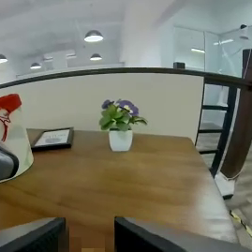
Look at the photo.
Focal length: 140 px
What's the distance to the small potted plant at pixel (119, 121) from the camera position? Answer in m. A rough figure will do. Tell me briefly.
Depth: 0.4 m.
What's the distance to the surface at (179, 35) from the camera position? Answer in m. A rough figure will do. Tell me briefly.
Depth: 3.3 m.
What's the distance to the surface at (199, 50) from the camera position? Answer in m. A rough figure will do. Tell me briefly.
Depth: 3.5 m.
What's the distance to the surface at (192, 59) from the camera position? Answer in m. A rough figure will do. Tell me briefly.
Depth: 3.6 m.
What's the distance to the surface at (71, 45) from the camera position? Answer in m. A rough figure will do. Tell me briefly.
Depth: 5.0 m.
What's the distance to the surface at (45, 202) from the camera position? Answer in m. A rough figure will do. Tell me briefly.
Depth: 0.2 m.
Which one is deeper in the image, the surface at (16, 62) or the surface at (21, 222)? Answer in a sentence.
That would be the surface at (16, 62).
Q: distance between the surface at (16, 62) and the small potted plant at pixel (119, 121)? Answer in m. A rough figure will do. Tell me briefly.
Close to 6.6 m.
